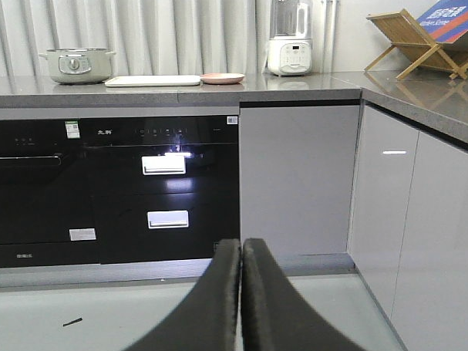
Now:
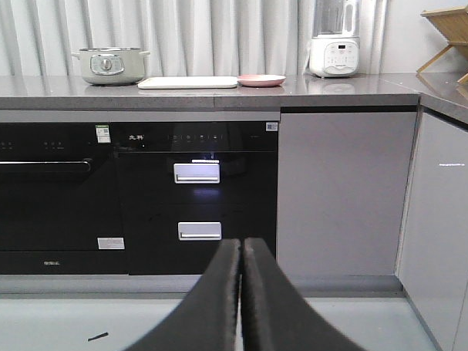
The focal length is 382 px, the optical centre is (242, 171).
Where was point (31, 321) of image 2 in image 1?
[6, 311]
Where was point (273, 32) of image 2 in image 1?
[233, 34]
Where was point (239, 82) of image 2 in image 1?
[202, 80]
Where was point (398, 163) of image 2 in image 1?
[346, 151]
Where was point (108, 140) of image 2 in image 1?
[77, 136]
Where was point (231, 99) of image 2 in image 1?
[194, 96]
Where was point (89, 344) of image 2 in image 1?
[64, 329]
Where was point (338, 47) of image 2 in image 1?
[293, 48]
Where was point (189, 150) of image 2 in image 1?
[156, 143]
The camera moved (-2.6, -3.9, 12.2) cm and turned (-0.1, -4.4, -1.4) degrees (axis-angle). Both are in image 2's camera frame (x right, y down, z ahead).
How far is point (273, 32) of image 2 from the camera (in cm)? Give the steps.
Match in image 1: (233, 34)
Lens distortion: small
Corrected for the turn = (233, 34) rotated by (0.1, 4.4, 1.4) degrees = (266, 33)
Shift in x = 266 - 273 = -7 px, too small to triangulate
Depth by eye ~ 183.1 cm
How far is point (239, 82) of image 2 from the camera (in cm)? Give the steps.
Match in image 1: (202, 80)
Lens distortion: small
Corrected for the turn = (202, 80) rotated by (0.1, 4.4, 1.4) degrees = (234, 79)
Shift in x = 234 - 239 = -5 px, too small to triangulate
Depth by eye ~ 152.3 cm
